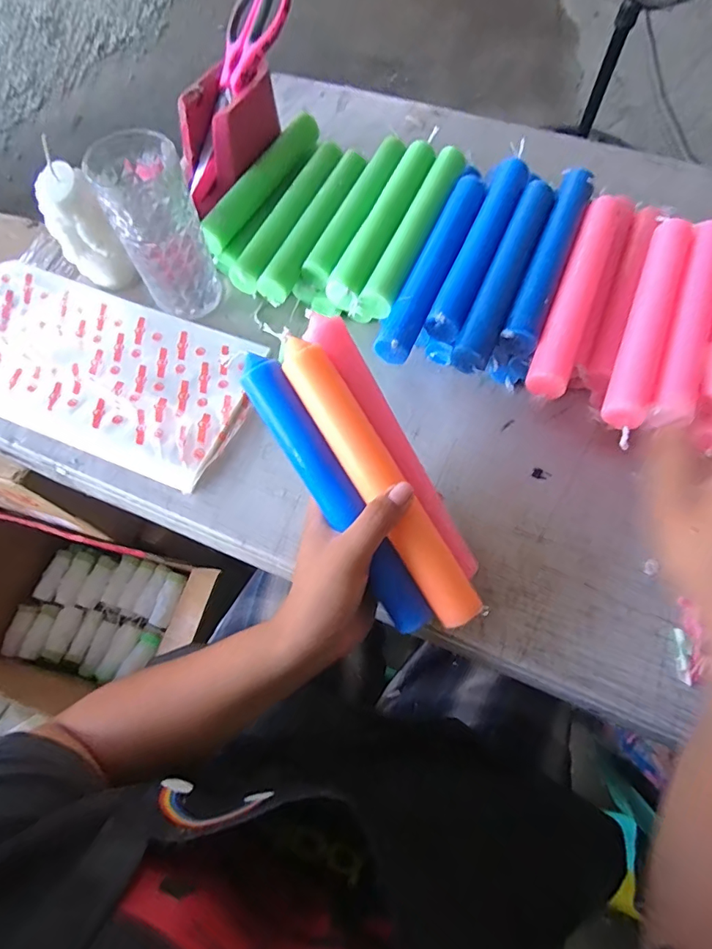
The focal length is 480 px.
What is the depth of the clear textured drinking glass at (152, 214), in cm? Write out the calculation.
Endpoints: (115, 132), (211, 313)
Real span ≈ 17.8 cm
Span in pixels = √((211 - 115)² + (313 - 132)²) = 205 px
Depth = focal length × real span / span in pixels = 480 × 17.8 / 205 = 41.7 cm
